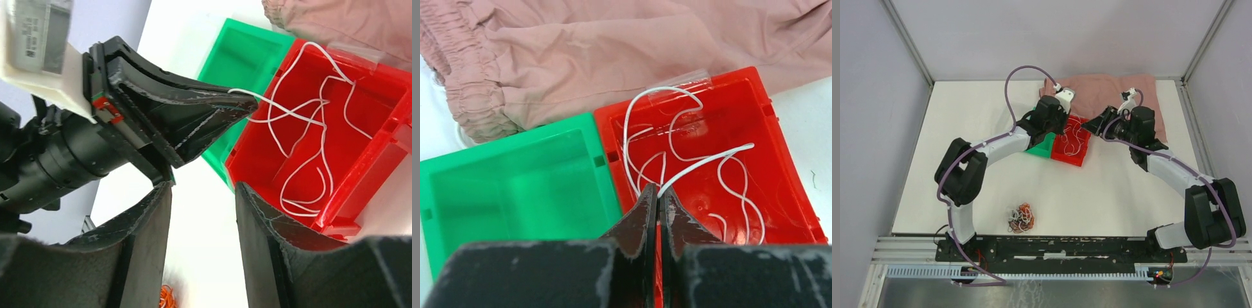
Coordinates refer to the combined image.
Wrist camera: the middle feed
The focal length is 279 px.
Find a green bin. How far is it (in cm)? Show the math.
Location: (509, 140)
Endpoints: (422, 225), (608, 170)
Span in pixels = sqrt((608 - 422)**2 + (225 - 170)**2) = 194 px
True span ~ 12.0 cm
Depth = focal length * true span / span in pixels = 279 * 12.0 / 194 = 17.3 cm
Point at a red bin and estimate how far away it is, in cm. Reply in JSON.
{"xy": [777, 133], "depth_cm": 19.0}
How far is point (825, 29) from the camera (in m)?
0.26
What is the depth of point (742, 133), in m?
0.23
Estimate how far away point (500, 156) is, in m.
0.18
